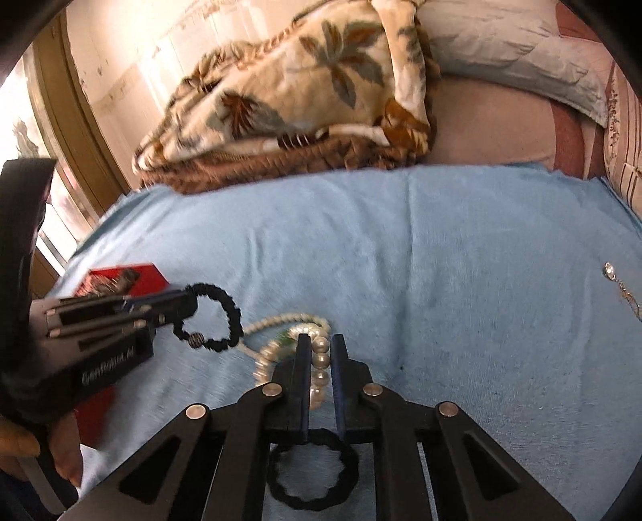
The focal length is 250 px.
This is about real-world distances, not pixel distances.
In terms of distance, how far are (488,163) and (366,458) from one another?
0.434 m

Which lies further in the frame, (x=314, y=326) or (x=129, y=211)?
(x=129, y=211)

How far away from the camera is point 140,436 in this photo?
5.44 inches

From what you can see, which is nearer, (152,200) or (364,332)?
(364,332)

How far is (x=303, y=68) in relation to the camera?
0.258 meters

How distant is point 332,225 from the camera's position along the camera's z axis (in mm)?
265

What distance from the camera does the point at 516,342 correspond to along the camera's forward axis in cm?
12.7

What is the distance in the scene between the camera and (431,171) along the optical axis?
12.09 inches

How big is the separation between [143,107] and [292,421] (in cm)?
124.5

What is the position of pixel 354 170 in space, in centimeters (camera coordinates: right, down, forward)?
(5.8, -16.9, 36.1)

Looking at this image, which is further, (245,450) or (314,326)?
(314,326)

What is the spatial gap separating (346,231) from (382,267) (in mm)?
65

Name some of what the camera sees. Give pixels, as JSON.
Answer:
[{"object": "thin chain pendant", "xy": [620, 286]}, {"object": "fuzzy black hair band", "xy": [312, 469]}]

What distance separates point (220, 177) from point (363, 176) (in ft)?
0.933

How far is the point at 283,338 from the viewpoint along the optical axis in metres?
0.177

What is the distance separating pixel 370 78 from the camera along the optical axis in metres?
0.264

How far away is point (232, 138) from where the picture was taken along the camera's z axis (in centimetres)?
35.1

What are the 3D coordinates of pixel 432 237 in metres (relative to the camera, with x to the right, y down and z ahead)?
(0.110, -0.038, 0.216)
